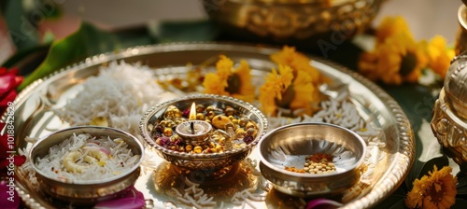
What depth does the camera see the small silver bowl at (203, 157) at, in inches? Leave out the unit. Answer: 24.2
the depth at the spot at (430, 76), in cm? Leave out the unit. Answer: 82.3
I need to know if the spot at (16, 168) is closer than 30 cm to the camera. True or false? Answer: false
